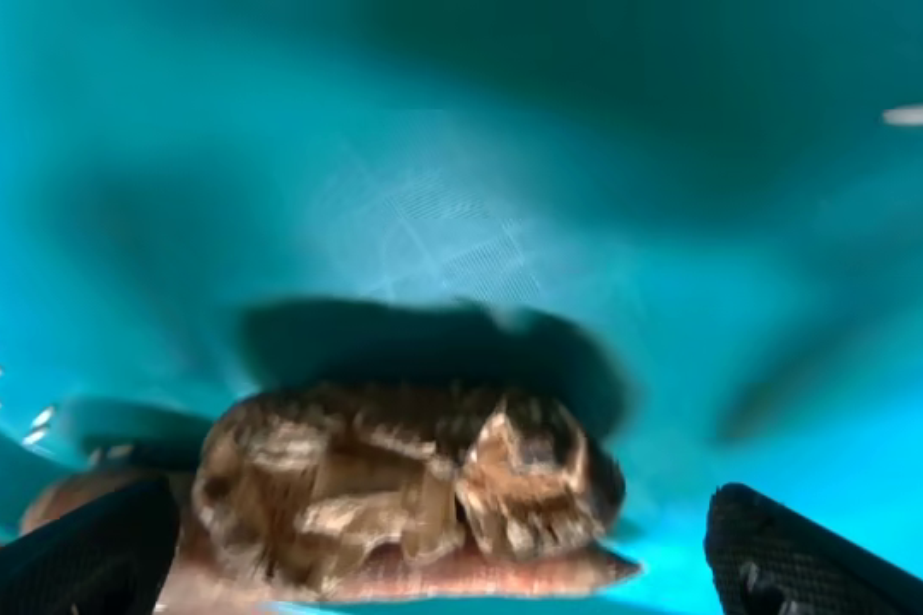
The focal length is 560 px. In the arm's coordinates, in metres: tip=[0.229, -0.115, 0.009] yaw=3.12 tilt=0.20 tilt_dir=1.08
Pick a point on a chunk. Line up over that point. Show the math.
Chunk: at (409, 487)
Spot straight below the gripper: (438, 505)
Gap right in the picture ≈ -0.004 m
Gap up in the picture ≈ 0.006 m
Picture right, in the arm's axes = (cos(yaw), sin(yaw)) = (cos(3.12), sin(3.12)) = (-1.000, 0.022)
Picture up, in the arm's axes = (-sin(yaw), cos(yaw)) = (-0.022, -1.000)
Move = gap right * picture right + gap up * picture up = -0.004 * (-1.000, 0.022) + 0.006 * (-0.022, -1.000) = (0.004, -0.006) m
Goal = tip + move = (0.229, -0.115) + (0.004, -0.006) = (0.233, -0.121) m
Length of the move = sqrt(0.004^2 + (-0.006)^2) = 0.007 m
Lined up before moving (within 0.02 m)? 0.007 < 0.02, so yes
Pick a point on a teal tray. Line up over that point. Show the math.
Teal tray: at (580, 205)
Spot straight below the gripper: (438, 505)
Gap right in the picture ≈ 0.018 m
Gap up in the picture ≈ 0.049 m
Picture right, in the arm's axes = (cos(yaw), sin(yaw)) = (cos(3.12), sin(3.12)) = (-1.000, 0.022)
Picture up, in the arm's axes = (-sin(yaw), cos(yaw)) = (-0.022, -1.000)
Move = gap right * picture right + gap up * picture up = 0.018 * (-1.000, 0.022) + 0.049 * (-0.022, -1.000) = (-0.019, -0.049) m
Goal = tip + move = (0.229, -0.115) + (-0.019, -0.049) = (0.210, -0.164) m
Length of the move = sqrt((-0.019)^2 + (-0.049)^2) = 0.053 m
Lined up before moving (within 0.02 m)? 0.053 >= 0.02, so no
